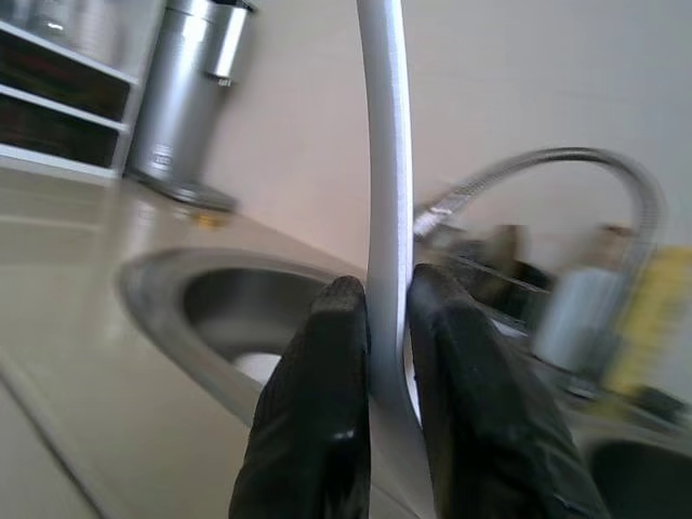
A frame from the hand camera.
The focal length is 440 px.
The real-world distance between the white utensil @ x=385, y=205 and the surface at x=453, y=381 is approximately 3.8 centimetres.
In this photo, of the surface at x=109, y=303 and the white utensil @ x=385, y=205, the one closer to the camera is the white utensil @ x=385, y=205.
Along the camera's viewing axis, the surface at x=453, y=381 is 6.3 centimetres out.
The camera depth at the surface at x=603, y=376 is 45.5 centimetres.
